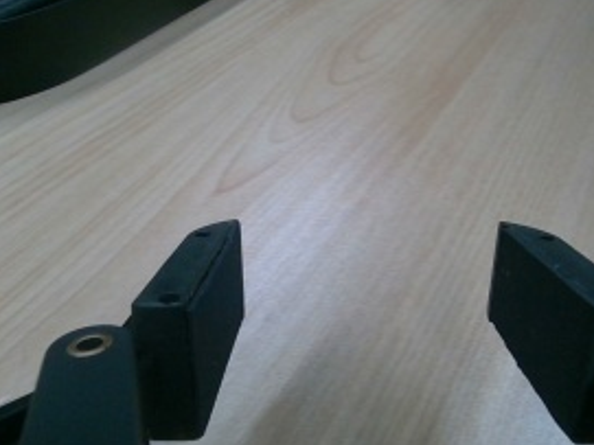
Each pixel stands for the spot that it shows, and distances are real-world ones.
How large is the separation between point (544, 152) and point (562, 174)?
0.012 meters

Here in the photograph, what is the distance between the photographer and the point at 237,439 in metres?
0.114

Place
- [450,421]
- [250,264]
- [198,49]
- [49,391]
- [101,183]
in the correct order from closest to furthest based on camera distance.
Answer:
1. [49,391]
2. [450,421]
3. [250,264]
4. [101,183]
5. [198,49]

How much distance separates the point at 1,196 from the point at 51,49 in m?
0.067

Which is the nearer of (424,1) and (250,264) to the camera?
(250,264)

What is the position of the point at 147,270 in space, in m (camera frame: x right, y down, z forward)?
(-0.045, 0.015, 0.145)

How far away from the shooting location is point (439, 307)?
5.32 inches

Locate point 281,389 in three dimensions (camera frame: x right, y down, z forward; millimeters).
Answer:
(-4, 43, 121)

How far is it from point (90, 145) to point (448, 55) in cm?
15.9

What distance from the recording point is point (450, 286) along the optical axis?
0.140 meters

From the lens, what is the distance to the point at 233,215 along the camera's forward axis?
0.159 m

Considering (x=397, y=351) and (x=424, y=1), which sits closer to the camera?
(x=397, y=351)

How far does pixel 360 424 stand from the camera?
0.378ft

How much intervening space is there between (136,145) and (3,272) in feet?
0.207

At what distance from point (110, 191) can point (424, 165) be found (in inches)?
4.37

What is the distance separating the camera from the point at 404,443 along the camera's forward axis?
0.367 feet

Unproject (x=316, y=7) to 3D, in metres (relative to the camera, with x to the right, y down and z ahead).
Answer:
(0.011, -0.112, 0.249)

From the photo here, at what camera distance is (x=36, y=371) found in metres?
0.126

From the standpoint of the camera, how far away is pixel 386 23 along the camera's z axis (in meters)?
0.237

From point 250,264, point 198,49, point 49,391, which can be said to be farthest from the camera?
point 198,49

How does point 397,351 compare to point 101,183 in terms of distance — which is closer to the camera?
point 397,351

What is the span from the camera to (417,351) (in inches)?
5.00

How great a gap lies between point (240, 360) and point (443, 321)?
5.8 centimetres
